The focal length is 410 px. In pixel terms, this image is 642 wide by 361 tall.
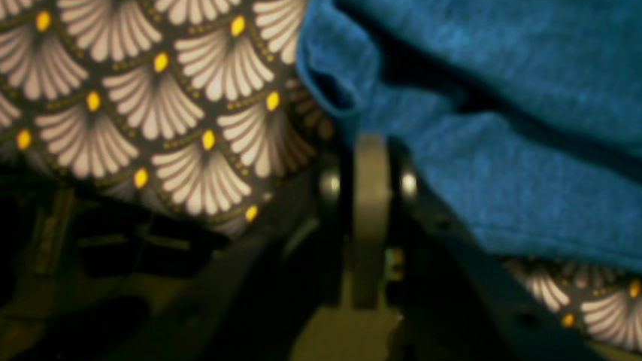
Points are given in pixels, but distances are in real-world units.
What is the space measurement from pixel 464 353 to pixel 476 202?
0.07m

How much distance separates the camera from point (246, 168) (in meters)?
0.14

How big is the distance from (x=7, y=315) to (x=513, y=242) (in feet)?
3.96

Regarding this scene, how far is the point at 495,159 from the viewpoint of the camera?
0.13 metres

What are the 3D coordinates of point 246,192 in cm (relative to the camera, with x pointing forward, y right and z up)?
(14.6, -2.6, -0.4)

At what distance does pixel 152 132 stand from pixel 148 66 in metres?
0.02

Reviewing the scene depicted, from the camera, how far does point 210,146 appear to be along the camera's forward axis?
0.14 metres

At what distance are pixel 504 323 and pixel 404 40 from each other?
93 mm

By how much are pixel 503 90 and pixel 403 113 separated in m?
0.03

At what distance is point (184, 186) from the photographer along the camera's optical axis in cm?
14.6

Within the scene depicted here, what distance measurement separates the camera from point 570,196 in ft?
0.43

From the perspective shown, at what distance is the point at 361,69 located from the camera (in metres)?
0.13

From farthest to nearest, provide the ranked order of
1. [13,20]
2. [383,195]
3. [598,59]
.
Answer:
[13,20] > [598,59] > [383,195]

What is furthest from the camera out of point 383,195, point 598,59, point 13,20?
point 13,20

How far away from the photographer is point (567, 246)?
0.13m

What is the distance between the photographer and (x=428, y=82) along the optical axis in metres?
0.13

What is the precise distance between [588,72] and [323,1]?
0.09 m

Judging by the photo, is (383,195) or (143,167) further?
(143,167)

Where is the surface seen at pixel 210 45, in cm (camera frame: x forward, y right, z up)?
(14.1, -3.7, 4.5)

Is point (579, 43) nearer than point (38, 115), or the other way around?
point (579, 43)

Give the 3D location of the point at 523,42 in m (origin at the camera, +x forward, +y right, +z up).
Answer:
(0.125, 0.064, 0.044)

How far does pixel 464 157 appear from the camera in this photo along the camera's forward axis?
12.9cm
